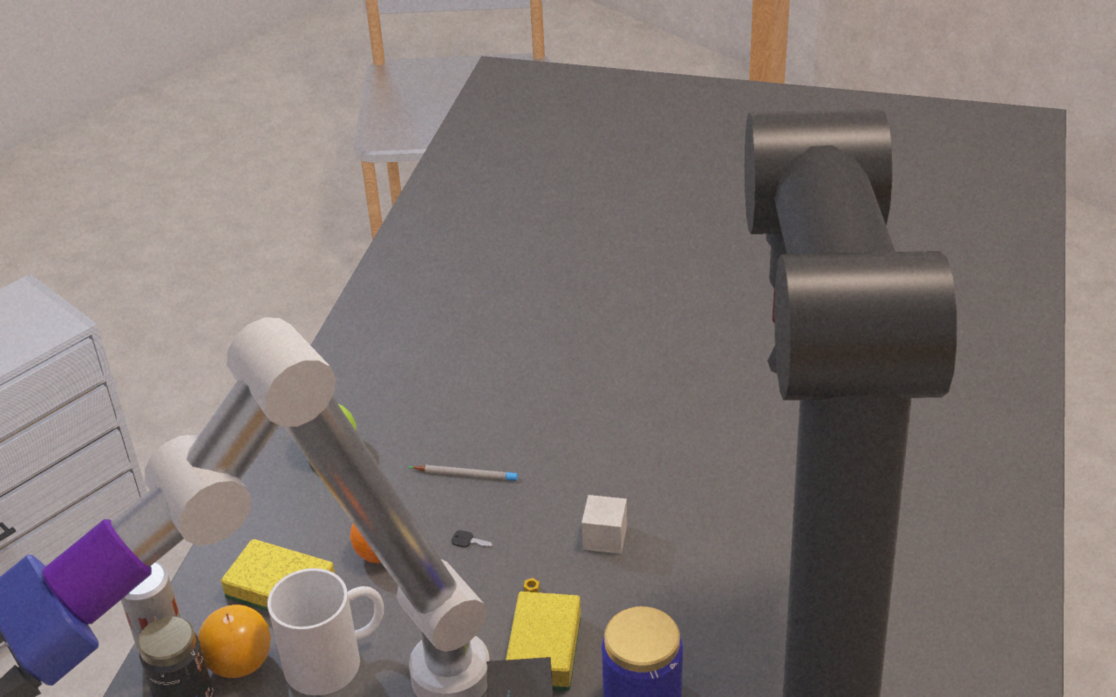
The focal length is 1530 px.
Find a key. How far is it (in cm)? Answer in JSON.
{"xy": [467, 539], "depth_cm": 178.3}
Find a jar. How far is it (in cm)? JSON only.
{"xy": [173, 659], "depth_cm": 153.6}
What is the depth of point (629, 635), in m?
1.534
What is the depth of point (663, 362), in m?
2.019
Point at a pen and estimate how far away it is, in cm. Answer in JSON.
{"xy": [467, 472], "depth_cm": 186.2}
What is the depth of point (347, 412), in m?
1.883
